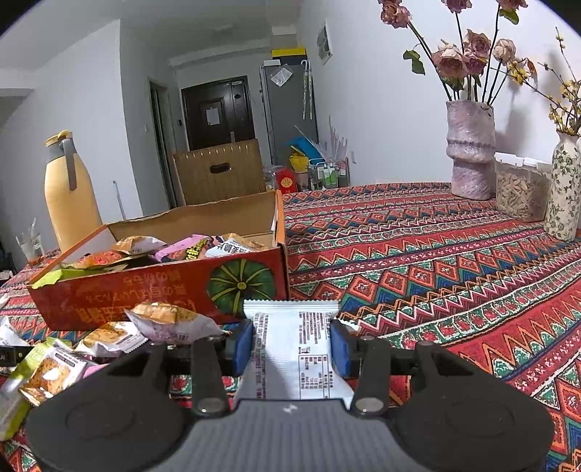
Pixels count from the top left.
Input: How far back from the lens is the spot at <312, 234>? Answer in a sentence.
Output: The spot at <312, 234> sits about 16.6 in away.
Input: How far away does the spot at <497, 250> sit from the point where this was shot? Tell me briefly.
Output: About 11.8 in.
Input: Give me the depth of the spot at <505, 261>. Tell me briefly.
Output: Depth: 10.7 in.
